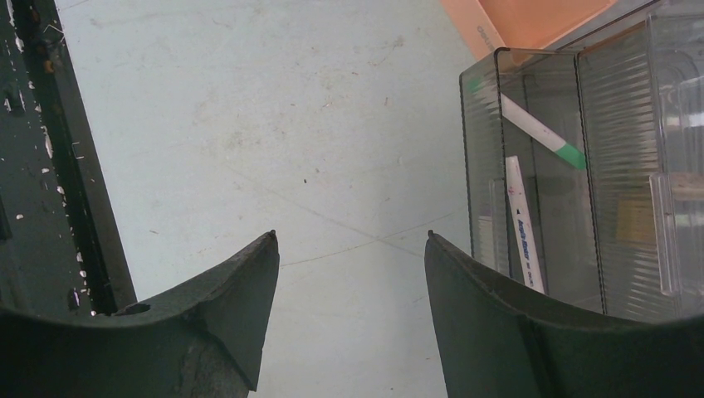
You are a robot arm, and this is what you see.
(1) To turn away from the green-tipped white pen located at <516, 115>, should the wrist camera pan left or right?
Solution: left
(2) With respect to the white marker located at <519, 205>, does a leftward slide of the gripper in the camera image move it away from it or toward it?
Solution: away from it
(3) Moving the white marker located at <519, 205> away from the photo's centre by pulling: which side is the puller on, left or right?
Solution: right
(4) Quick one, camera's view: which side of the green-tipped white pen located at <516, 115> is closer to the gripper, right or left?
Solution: left
